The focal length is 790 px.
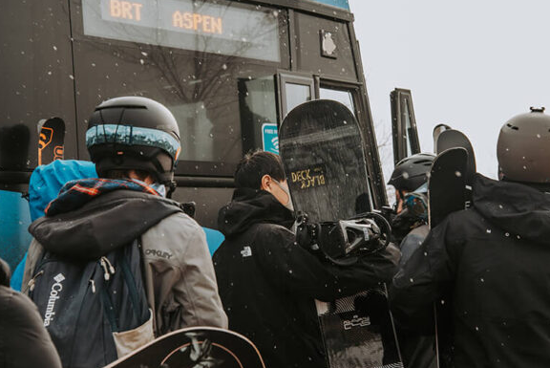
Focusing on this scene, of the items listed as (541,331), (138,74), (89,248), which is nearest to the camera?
(89,248)

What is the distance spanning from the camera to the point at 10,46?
4.77 meters

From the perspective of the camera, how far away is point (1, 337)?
5.30ft

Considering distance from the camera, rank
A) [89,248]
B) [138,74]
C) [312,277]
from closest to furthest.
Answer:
[89,248]
[312,277]
[138,74]

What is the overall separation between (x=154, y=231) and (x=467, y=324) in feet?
4.10

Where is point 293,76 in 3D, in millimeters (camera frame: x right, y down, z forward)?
(142, -812, 6034)

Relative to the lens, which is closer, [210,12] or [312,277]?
[312,277]

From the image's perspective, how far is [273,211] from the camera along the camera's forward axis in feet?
12.4

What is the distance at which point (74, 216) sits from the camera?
245 centimetres

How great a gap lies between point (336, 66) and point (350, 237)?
3.49 meters

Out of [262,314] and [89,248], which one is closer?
[89,248]

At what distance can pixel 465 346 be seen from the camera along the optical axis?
9.63 ft

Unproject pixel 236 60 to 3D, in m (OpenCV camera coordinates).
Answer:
(-0.29, -0.93, 6.01)

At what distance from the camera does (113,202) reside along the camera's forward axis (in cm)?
243

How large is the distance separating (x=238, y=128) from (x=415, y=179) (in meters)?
2.00

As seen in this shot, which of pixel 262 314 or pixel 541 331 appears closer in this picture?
pixel 541 331

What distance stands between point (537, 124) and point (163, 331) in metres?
1.59

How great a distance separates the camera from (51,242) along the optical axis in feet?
7.71

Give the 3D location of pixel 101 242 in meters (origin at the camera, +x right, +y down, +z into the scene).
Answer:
(-0.50, 0.17, 2.32)

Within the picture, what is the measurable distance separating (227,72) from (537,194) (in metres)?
3.42

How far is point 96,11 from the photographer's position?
5278 millimetres

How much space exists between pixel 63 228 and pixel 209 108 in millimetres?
3493

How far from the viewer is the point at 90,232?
233cm
